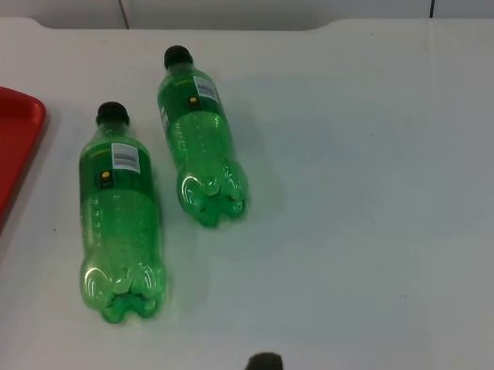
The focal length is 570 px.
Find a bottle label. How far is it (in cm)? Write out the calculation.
Position in the image: (111, 165)
Edge pixels: (80, 172), (150, 170)
Span in the image = sqrt((150 - 80)^2 + (172 - 170)^2) = 70 px
Actual span ≈ 5.8 cm
Distance from the camera = focal length * actual span / span in the image = 570 * 5.8 / 70 = 47.2 cm
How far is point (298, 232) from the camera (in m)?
0.509
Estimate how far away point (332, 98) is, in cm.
62.9
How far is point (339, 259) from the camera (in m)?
0.488
